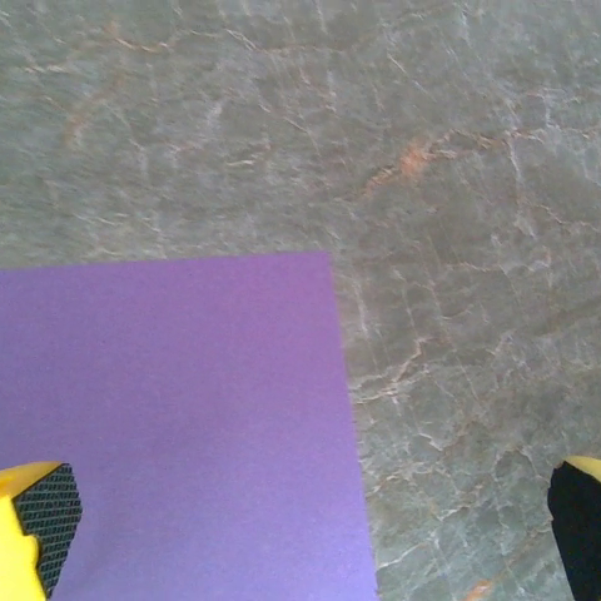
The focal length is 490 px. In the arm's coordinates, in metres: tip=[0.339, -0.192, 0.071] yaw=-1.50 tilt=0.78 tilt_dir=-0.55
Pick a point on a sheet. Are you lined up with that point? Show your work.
Sheet: at (132, 426)
Going straight down, the gripper lands at: (206, 447)
Offset right in the image ≈ -0.022 m
Offset up in the image ≈ 0.008 m
Image right, in the arm's axes = (cos(yaw), sin(yaw)) = (cos(-1.50), sin(-1.50)) = (0.071, -0.997)
Image up, in the arm's axes = (-sin(yaw), cos(yaw)) = (0.997, 0.071)
Move = offset right * image right + offset up * image up = -0.022 * (0.071, -0.997) + 0.008 * (0.997, 0.071) = (0.006, 0.023) m
New position = tip + move = (0.339, -0.192) + (0.006, 0.023) = (0.345, -0.169) m
Distance to move = sqrt(0.006^2 + 0.023^2) = 0.024 m
Lined up (within 0.02 m)? 0.024 >= 0.02, so no
